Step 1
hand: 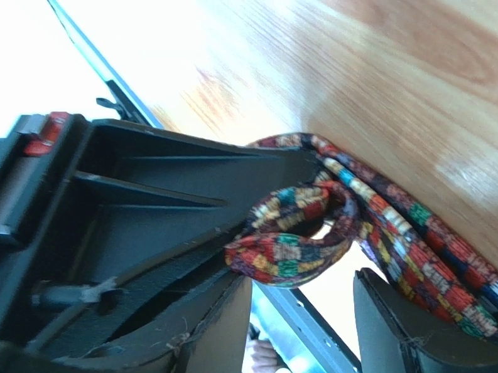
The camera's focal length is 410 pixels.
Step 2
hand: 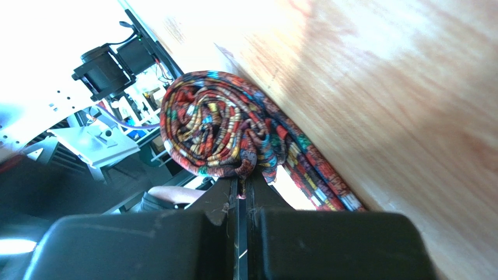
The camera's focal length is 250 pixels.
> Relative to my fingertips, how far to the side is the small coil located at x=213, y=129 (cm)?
Left: 1.5 cm
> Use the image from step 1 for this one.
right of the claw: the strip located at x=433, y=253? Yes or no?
Yes
